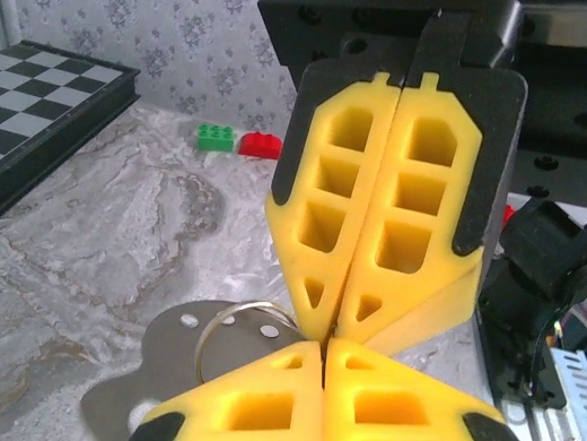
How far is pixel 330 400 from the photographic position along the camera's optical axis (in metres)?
0.068

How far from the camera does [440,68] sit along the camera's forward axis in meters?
0.095

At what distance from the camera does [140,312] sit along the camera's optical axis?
1.301ft

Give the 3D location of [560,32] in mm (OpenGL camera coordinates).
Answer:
(65, 45, -101)

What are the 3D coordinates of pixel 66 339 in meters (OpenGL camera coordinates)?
(-0.182, -0.095, -0.365)

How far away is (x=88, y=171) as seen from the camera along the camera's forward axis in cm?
52.3

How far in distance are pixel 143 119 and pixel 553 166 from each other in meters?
0.592

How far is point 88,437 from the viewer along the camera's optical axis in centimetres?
31.6

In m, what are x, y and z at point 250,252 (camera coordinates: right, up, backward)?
(-0.046, -0.034, -0.475)

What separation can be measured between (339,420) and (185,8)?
0.692m

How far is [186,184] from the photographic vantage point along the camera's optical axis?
53.8 centimetres

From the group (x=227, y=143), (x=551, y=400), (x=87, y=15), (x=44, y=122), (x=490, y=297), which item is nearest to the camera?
(x=551, y=400)

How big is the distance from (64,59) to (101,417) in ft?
1.689

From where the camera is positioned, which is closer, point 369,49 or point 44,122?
point 369,49

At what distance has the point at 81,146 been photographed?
551mm

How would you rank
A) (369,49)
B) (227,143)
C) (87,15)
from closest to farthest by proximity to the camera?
(369,49)
(227,143)
(87,15)

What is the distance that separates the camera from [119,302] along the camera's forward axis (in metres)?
0.399

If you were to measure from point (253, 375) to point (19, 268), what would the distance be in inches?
16.03

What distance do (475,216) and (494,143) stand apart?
16 mm

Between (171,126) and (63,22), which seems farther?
(63,22)

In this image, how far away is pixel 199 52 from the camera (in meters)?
0.679

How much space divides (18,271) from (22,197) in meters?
0.102

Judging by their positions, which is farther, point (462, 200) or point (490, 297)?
point (490, 297)
